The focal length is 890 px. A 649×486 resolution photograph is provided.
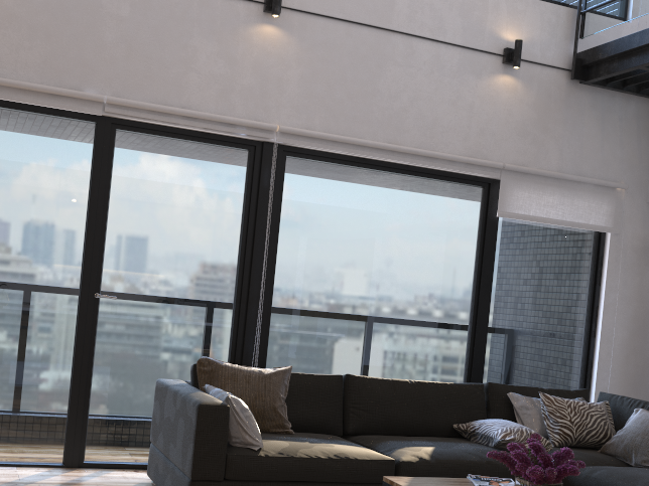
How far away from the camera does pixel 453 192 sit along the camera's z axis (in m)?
6.09

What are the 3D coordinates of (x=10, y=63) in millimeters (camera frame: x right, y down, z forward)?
(-1733, -987, 4962)

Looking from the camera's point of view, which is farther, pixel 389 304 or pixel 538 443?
pixel 389 304

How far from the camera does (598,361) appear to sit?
640cm

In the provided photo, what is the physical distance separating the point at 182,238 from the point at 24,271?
937 mm

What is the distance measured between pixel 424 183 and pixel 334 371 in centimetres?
139

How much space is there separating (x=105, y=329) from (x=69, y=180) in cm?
89

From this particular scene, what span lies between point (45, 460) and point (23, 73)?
2188 millimetres

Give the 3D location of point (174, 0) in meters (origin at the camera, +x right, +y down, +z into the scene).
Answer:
(-0.88, -1.42, 5.32)

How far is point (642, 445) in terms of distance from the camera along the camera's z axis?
16.2ft

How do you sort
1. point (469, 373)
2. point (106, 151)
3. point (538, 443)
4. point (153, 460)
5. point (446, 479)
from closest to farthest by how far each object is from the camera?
1. point (538, 443)
2. point (446, 479)
3. point (153, 460)
4. point (106, 151)
5. point (469, 373)

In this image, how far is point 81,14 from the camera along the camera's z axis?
5.12 meters

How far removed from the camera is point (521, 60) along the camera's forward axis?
6212 millimetres

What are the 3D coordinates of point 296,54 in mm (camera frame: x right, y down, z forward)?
(-173, -1157, 5598)

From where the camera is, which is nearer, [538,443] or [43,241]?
[538,443]

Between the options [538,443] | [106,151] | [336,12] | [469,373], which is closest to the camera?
[538,443]

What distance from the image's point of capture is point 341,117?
570cm

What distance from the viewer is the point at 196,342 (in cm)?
539

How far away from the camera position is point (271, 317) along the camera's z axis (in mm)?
5580

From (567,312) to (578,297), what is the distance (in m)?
0.14

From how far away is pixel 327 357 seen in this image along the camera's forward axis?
5.71m

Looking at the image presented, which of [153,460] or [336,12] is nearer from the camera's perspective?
[153,460]

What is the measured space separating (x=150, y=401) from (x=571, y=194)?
10.6ft
